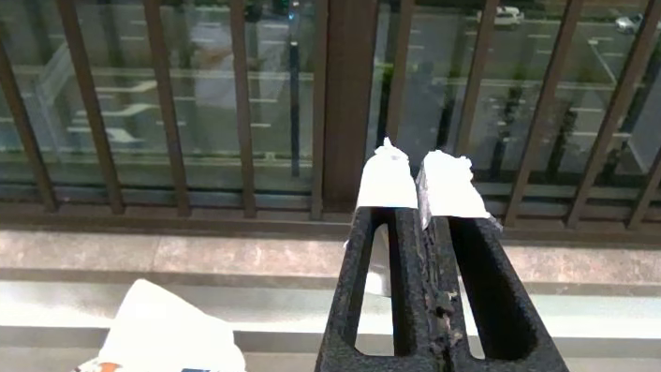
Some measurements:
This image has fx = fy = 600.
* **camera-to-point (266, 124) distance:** 1064mm.
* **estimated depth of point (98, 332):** 1263mm.
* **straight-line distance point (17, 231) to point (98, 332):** 258mm.
